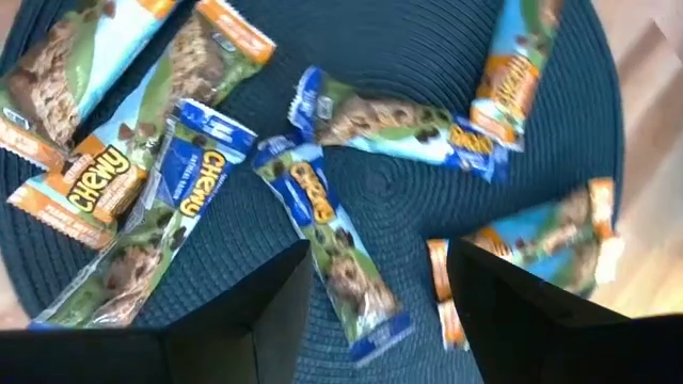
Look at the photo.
Euclidean distance to the wrapper at (374, 316) from fingertips = 10.7 cm
